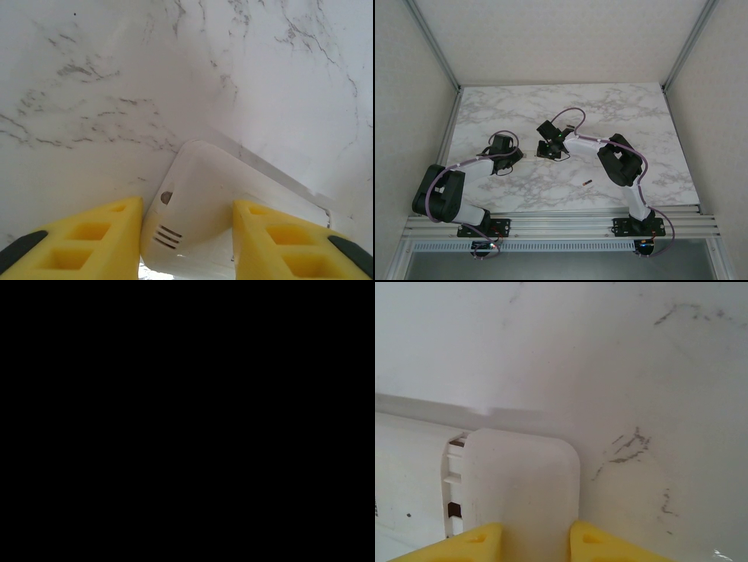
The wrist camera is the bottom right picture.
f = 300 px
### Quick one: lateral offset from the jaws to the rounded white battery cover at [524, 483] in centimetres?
The TCP must translate sideways to align with the rounded white battery cover at [524, 483], by 0.3cm to the left.

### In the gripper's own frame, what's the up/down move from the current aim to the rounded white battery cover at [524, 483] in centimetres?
To line the gripper up with the rounded white battery cover at [524, 483] in its own frame, it must move 1.8cm up.

